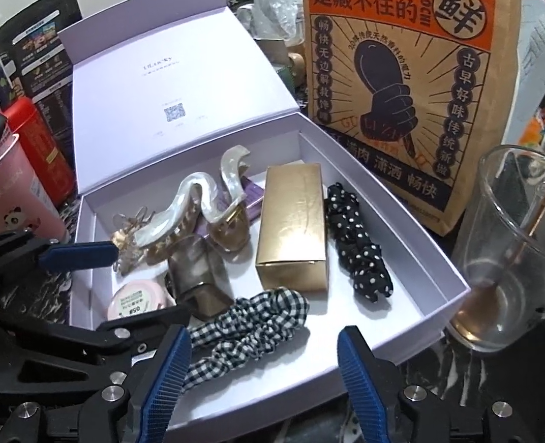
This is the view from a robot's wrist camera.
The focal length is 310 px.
Out of pixel (368, 386) and pixel (398, 197), closest to the camera is pixel (368, 386).
Pixel (421, 201) is at a depth of 23.0 centimeters.
In this image, the depth of pixel (167, 422) is roughly 7.8 centimeters.
The depth at pixel (68, 200) is 35.6 centimeters.
Between pixel (478, 214) and pixel (241, 439), the one that comes first in depth is pixel (478, 214).
